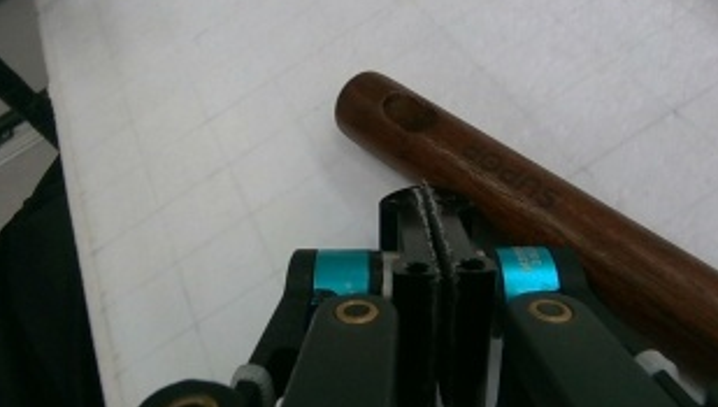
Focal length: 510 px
Estimate the true distance between the spot at (558, 136) and the spot at (10, 166). In centimetres, please. Use a full sentence. -> A string stretched from the spot at (558, 136) to the spot at (10, 166) would measure 130.3 cm.
Quick one: depth of the spot at (419, 33) (centimetres)? Answer in a sentence. -> The distance from the camera to the spot at (419, 33) comes out to 14.6 cm.
How far away from the viewer does the spot at (561, 394) sit (centimetres)? Answer in a sentence. -> The distance from the camera to the spot at (561, 394) comes out to 5.3 cm.
Is the spot at (558, 136) nearer the camera than the spot at (117, 124), or is it the reverse? Use a full sentence. -> Between the spot at (558, 136) and the spot at (117, 124), the one closer to the camera is the spot at (558, 136).
What's the z-distance of the spot at (5, 43) from the camera (centimetres)? Use a full sentence. -> The z-distance from the camera to the spot at (5, 43) is 122.3 cm.
How far would I have to move to get from the spot at (561, 394) to the spot at (117, 124) in a straight line (centimetres)? Use a full sentence. -> The direct distance between the spot at (561, 394) and the spot at (117, 124) works out to 16.5 cm.
depth from camera for the spot at (10, 166)
In centimetres, please. Use a full sentence. -> Along the camera's viewing axis, the spot at (10, 166) is 112.8 cm out.
What's the distance to the spot at (517, 308) from the camera position (centimetres)? Tell me briefly. -> The spot at (517, 308) is at a depth of 6.7 cm.
